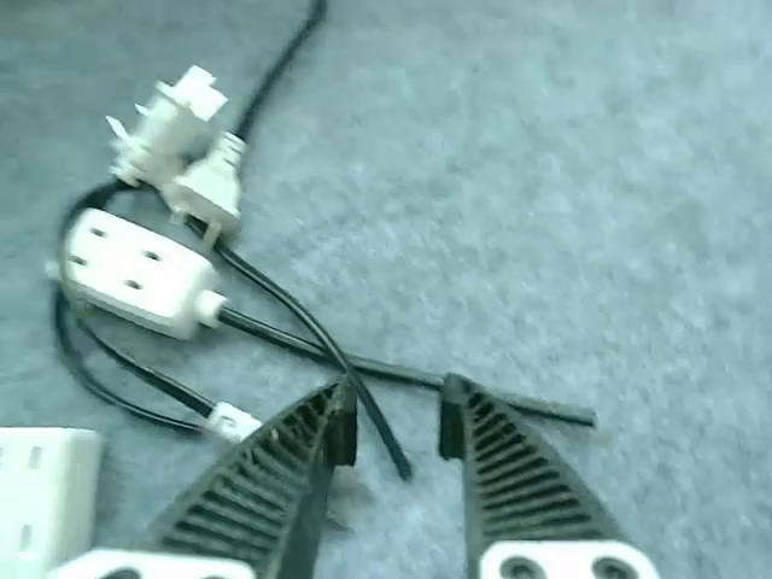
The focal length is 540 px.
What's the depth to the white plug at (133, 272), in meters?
0.183 m
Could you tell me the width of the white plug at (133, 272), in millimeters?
30 mm
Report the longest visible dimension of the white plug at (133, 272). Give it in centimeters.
5.7 cm
